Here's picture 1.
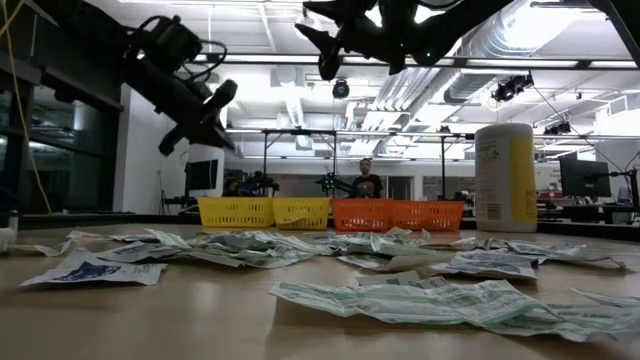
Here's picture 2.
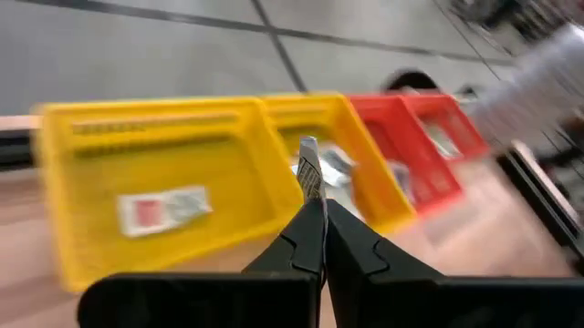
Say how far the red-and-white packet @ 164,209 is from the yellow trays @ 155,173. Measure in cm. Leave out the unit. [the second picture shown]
3.3
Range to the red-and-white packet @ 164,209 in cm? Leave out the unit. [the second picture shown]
22.4
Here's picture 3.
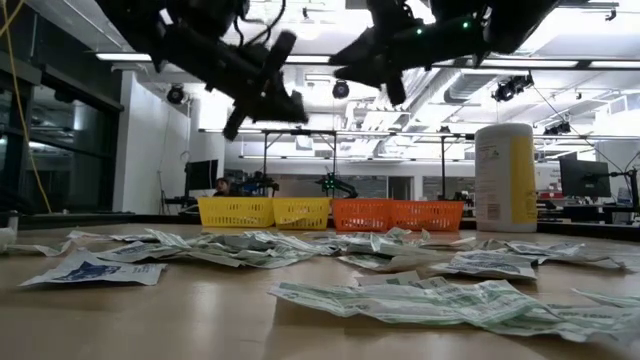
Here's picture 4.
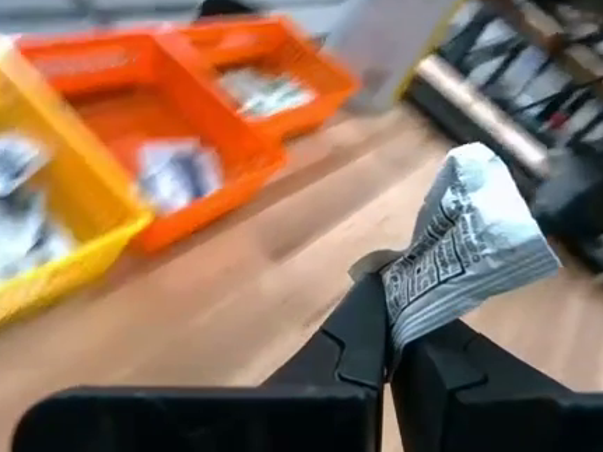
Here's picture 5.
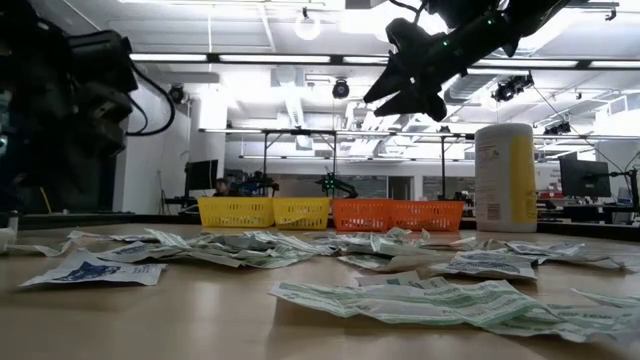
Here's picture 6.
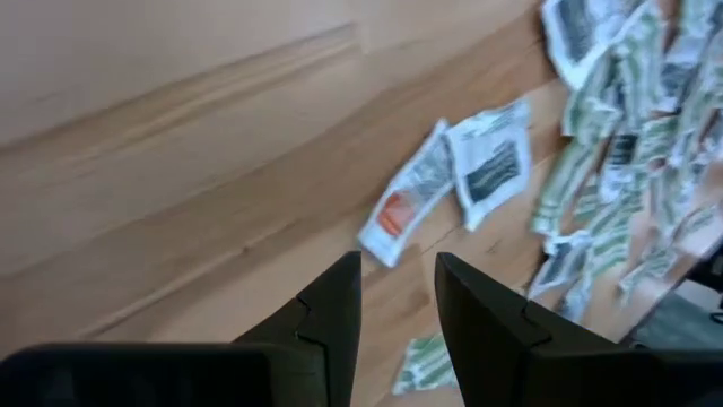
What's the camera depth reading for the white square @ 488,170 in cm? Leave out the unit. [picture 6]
18.2
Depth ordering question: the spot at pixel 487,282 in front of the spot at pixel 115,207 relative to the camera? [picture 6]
Yes
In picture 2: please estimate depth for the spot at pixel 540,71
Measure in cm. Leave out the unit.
42.6
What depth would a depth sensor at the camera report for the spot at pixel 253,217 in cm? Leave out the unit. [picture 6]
12.5
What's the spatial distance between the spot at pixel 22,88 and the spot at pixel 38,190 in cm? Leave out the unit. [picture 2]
120.4
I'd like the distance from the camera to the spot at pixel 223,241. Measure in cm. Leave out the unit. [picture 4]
32.4
